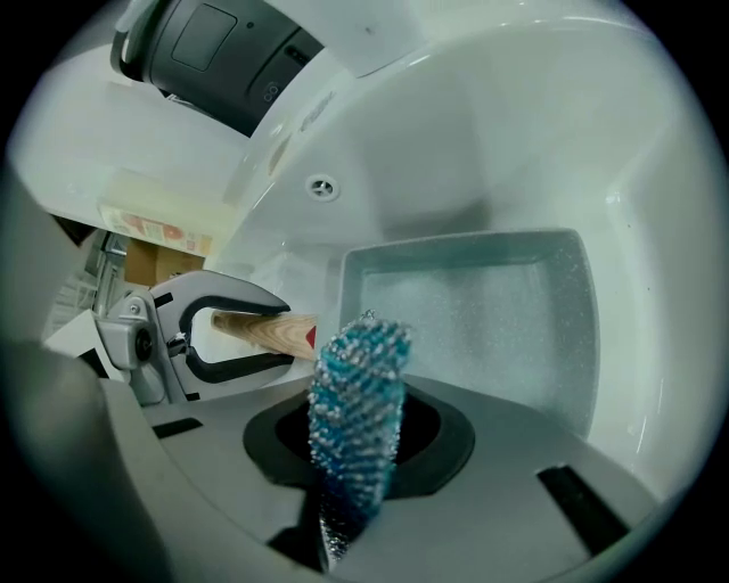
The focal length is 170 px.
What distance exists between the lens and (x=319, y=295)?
0.187 metres

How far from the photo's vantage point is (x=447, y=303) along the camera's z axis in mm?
137

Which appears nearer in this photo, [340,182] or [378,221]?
[340,182]

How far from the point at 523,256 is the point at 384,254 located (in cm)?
12.2

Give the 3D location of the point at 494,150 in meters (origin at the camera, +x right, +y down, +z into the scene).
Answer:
(0.084, -0.089, 0.077)

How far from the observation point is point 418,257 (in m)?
0.144

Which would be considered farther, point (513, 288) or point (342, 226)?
point (342, 226)

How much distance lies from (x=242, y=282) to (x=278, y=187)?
0.083 metres

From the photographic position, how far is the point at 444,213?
0.132 metres

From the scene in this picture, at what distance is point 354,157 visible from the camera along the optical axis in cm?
9.8

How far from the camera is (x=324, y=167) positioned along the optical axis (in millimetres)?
106

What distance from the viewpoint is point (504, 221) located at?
12.3 centimetres

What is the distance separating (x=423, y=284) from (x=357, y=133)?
4.90 inches

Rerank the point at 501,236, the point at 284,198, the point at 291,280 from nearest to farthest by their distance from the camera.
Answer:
the point at 501,236 → the point at 284,198 → the point at 291,280

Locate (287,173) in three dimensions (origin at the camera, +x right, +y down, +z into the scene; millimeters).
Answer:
(-58, -87, 110)

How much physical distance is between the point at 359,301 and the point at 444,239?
9.2 cm

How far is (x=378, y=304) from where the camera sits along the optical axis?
0.524 feet
